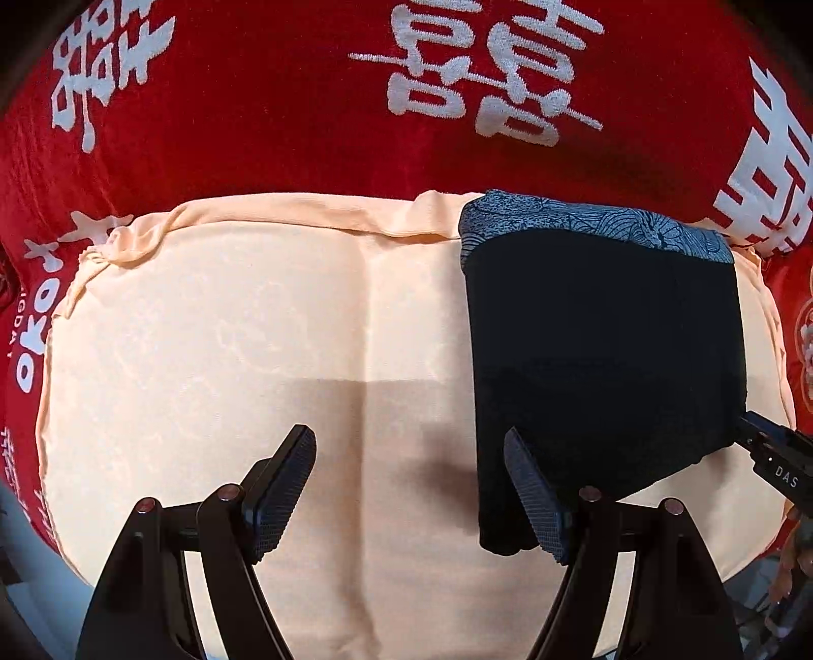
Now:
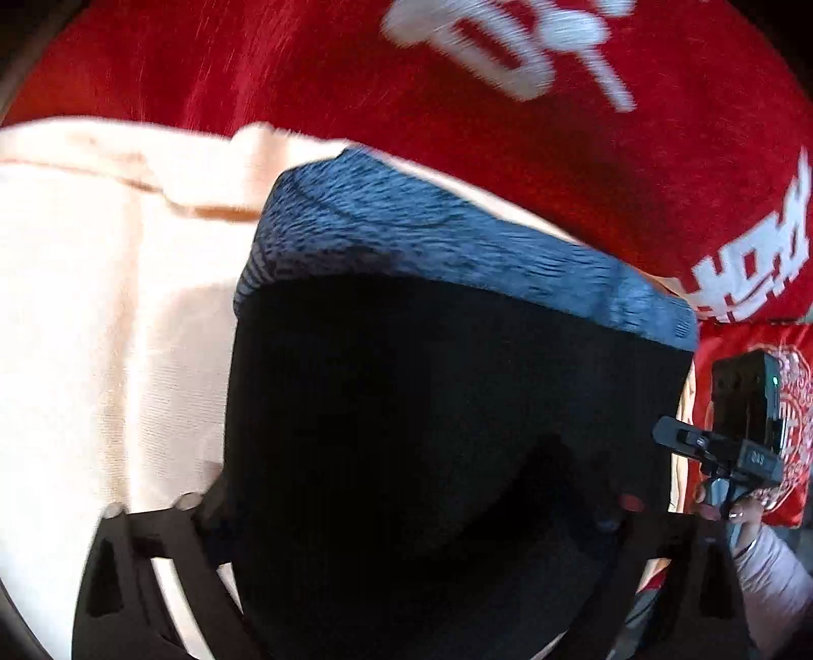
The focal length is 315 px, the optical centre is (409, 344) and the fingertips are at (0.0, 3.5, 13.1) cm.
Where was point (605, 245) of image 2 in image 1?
[635, 205]
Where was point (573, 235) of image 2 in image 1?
[611, 205]
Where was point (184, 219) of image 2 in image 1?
[390, 247]
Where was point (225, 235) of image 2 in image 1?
[422, 251]
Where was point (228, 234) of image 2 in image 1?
[424, 250]
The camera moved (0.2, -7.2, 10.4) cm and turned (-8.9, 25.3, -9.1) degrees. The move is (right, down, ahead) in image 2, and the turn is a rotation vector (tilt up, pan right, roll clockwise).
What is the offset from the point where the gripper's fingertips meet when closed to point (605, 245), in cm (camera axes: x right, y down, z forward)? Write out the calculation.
In image 1: (635, 205)
Lens distortion: too large to triangulate
Estimated depth: about 19.0 cm
Right of the camera: about 14.4 cm
Down from the camera: about -7.3 cm
From the fingertips = (right, down, depth) - fingertips = (14.4, -7.3, 19.0) - (0.0, 3.5, 13.1) = (14.4, -10.8, 5.9) cm
Would closing now pinch that exact spot? no
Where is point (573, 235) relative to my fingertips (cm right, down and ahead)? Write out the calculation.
In image 1: (611, 205)
Lens distortion: too large to triangulate
Estimated depth: about 18.8 cm
Right of the camera: about 11.4 cm
Down from the camera: about -7.6 cm
From the fingertips = (right, down, depth) - fingertips = (11.4, -7.6, 18.8) - (0.0, 3.5, 13.1) = (11.4, -11.1, 5.7) cm
Would closing now pinch that exact spot? no
